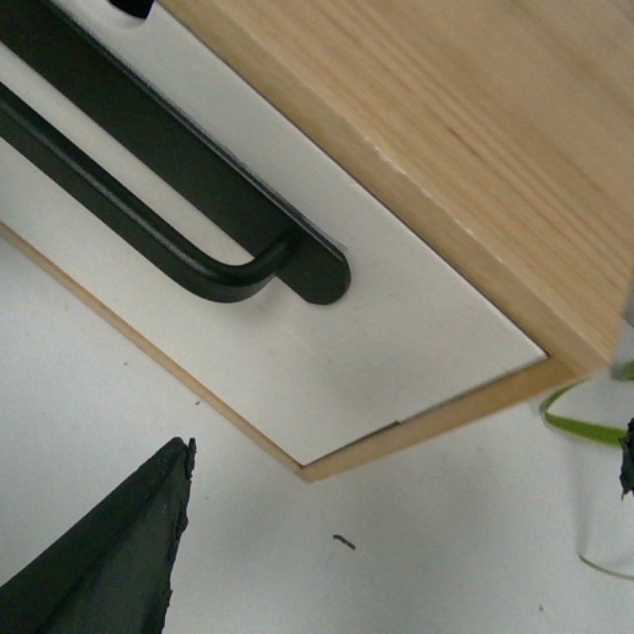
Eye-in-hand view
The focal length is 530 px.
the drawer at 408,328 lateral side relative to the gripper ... right
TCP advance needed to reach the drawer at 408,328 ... 0.072 meters
